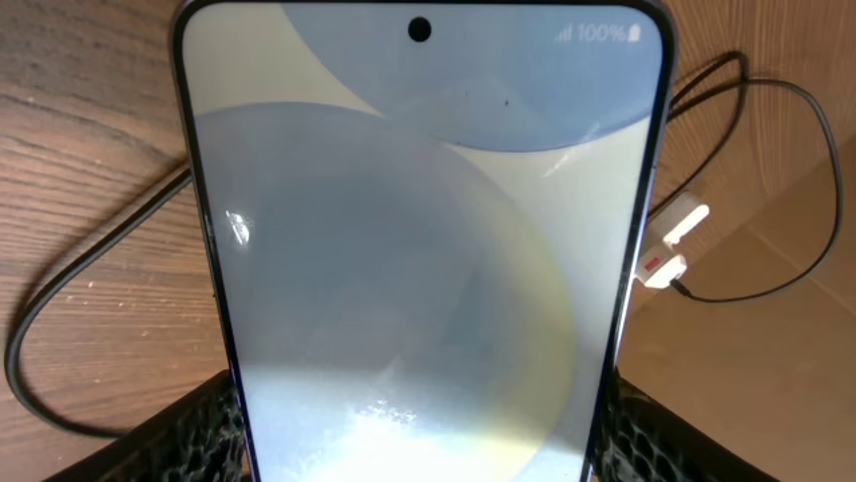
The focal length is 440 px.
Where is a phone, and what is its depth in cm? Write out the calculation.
Position in the image: (423, 135)
Edge pixels: (206, 241), (638, 241)
Apparent size = 638 - 206 = 432 px
True size ~ 7.3 cm
Distance from the camera = focal length * true size / apparent size = 440 * 7.3 / 432 = 7.4 cm
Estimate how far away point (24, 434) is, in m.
0.23
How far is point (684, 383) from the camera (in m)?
0.81
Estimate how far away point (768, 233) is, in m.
0.75
